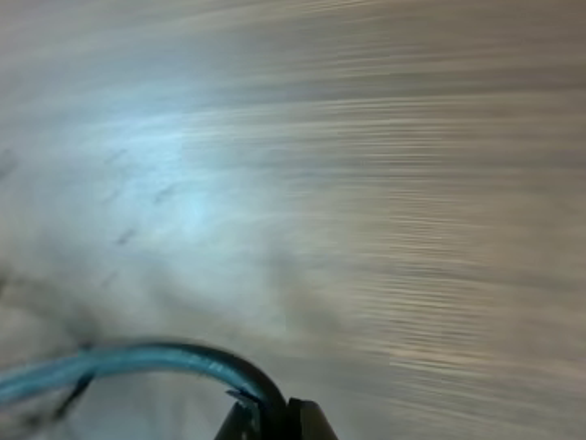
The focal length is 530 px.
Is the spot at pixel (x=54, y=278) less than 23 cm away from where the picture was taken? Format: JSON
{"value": false}
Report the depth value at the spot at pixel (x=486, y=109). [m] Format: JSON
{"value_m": 0.283}
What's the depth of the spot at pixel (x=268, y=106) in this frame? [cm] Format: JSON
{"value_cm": 33.1}
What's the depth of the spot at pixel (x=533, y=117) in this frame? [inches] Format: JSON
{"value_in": 10.8}
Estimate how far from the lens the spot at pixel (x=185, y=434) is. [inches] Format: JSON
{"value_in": 13.6}
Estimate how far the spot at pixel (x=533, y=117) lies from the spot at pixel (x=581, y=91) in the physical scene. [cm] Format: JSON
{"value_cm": 2.5}
